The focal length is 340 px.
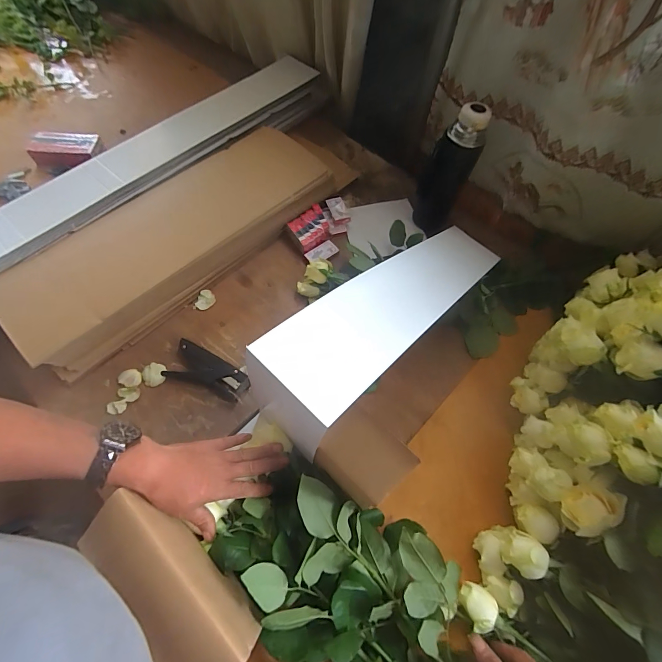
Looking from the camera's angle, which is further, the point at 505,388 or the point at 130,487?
the point at 505,388

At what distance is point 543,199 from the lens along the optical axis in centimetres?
67.8

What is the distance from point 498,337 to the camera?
669 mm

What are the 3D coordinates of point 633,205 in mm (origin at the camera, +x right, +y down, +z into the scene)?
(539, -223, 614)

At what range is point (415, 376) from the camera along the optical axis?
24.24 inches

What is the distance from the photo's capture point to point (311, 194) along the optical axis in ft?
2.428

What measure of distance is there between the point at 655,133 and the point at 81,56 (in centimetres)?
143.7

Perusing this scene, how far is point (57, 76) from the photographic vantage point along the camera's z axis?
99.2cm

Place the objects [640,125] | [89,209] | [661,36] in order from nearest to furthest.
[661,36], [640,125], [89,209]

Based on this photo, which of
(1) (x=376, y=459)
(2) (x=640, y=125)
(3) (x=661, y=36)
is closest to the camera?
(1) (x=376, y=459)

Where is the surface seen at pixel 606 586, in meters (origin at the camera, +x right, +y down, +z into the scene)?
(0.328, 0.305, 0.411)

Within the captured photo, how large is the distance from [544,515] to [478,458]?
0.394 feet

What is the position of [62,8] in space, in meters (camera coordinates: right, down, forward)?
(-0.798, -0.959, 1.025)

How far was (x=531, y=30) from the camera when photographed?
21.57 inches

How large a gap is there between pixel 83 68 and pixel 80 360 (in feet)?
3.252

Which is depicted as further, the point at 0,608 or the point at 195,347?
the point at 195,347

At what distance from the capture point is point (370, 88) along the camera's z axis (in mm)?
885

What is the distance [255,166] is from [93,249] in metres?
0.366

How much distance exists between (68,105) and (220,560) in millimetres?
1199

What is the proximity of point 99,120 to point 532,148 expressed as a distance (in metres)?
1.084

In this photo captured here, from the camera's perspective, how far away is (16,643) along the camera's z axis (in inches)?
8.21

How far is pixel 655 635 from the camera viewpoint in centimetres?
38.6

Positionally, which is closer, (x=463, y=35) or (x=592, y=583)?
(x=592, y=583)
